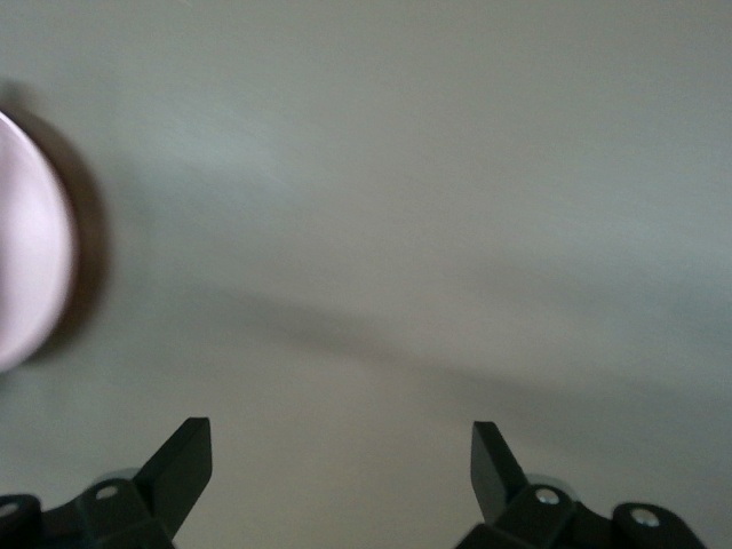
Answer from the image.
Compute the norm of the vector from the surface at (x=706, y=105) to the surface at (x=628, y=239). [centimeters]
About 8.4 centimeters
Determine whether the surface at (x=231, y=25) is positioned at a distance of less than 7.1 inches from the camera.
Nope
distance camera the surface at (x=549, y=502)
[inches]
About 4.0 inches
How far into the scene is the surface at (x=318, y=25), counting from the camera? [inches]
About 10.9 inches
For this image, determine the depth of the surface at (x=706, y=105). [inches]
About 9.9 inches
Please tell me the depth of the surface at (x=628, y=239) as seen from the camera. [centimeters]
About 26.7 centimeters
